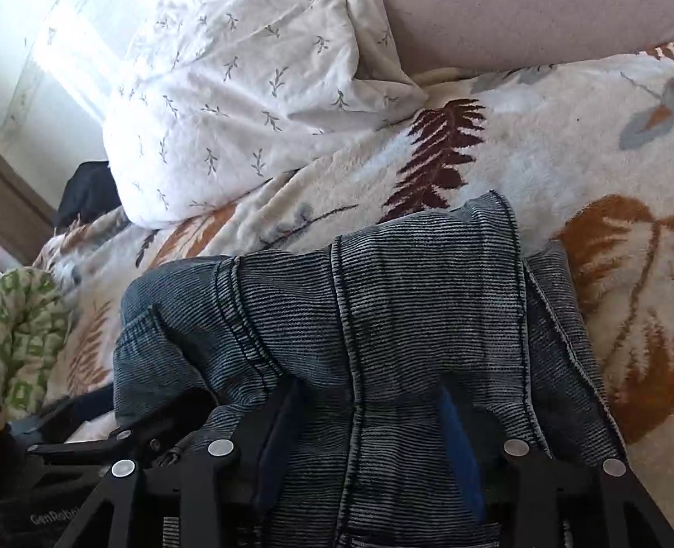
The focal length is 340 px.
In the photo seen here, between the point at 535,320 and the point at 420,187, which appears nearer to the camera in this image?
the point at 535,320

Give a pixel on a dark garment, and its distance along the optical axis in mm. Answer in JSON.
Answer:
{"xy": [89, 189], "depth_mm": 479}

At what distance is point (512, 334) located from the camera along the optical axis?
0.099 m

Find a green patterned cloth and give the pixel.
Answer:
(28, 334)

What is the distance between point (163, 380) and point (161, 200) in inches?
10.47

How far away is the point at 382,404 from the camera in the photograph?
10.7 centimetres

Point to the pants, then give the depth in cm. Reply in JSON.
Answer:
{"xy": [414, 289], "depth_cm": 10.5}

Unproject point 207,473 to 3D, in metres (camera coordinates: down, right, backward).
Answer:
(0.043, -0.030, -0.062)

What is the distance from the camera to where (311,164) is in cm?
27.5

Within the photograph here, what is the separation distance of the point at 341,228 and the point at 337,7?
21.0cm

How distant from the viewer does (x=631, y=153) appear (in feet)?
0.440

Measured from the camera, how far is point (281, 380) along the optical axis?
110 mm

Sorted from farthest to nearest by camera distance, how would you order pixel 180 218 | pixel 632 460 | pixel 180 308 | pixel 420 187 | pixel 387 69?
pixel 180 218, pixel 387 69, pixel 420 187, pixel 180 308, pixel 632 460

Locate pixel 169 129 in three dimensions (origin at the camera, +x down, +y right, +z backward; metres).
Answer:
(-0.141, -0.165, -0.285)

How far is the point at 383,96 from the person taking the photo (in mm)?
233

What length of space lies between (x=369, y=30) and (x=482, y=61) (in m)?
0.113

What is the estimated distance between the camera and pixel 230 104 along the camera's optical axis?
0.858 feet

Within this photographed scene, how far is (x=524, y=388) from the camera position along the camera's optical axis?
0.305 feet

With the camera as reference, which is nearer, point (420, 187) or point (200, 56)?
point (420, 187)

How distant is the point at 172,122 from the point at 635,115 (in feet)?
1.255
